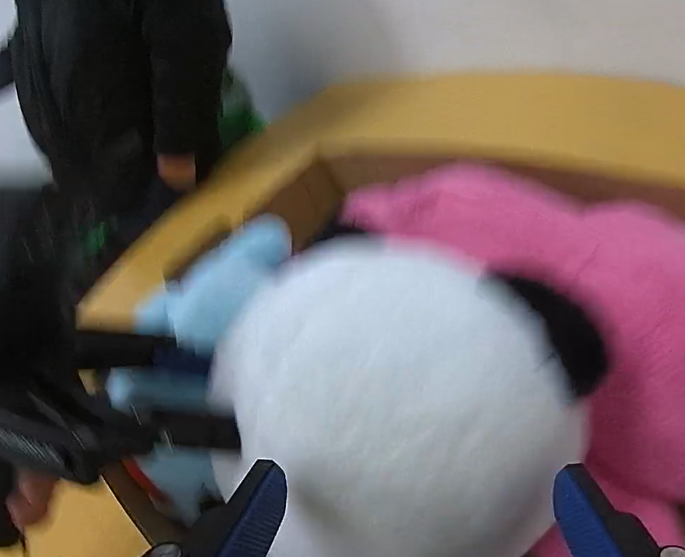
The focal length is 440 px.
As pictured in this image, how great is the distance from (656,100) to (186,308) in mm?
658

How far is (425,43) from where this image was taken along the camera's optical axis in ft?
2.555

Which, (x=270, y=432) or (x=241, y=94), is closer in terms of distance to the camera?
(x=270, y=432)

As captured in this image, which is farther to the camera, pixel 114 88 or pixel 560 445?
pixel 114 88

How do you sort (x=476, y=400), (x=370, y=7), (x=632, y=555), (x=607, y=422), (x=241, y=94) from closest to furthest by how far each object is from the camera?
1. (x=632, y=555)
2. (x=476, y=400)
3. (x=607, y=422)
4. (x=370, y=7)
5. (x=241, y=94)

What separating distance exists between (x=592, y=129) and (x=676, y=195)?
305 mm

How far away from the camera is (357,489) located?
0.125 meters

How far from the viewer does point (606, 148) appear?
43.1cm

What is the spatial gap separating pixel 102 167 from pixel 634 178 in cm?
80.4

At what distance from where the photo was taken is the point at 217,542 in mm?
76

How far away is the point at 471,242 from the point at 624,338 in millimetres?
91

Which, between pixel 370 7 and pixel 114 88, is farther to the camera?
pixel 370 7

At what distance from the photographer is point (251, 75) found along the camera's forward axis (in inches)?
45.21

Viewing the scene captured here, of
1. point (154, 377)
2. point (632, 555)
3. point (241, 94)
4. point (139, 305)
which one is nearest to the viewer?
point (632, 555)

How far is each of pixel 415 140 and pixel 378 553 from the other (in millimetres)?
568

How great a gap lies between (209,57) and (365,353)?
2.185ft

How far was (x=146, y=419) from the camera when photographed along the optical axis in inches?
5.75

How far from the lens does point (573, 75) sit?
24.93 inches

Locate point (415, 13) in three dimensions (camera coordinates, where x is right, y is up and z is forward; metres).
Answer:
(0.116, 0.527, 0.743)

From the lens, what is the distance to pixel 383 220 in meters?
0.248

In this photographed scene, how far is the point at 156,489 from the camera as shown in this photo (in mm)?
233

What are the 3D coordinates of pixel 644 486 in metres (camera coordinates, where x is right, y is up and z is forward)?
(0.127, -0.086, 0.138)

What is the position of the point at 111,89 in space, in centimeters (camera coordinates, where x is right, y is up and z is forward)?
(-40.6, 33.4, 63.1)
